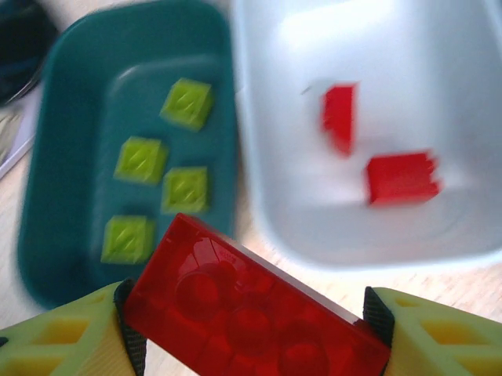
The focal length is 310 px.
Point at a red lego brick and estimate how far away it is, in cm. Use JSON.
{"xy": [400, 178], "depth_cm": 20.6}
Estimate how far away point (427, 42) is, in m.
0.252
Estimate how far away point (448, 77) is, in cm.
23.8
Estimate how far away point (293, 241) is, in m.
0.244
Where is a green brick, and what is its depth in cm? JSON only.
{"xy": [129, 235], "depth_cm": 24.9}
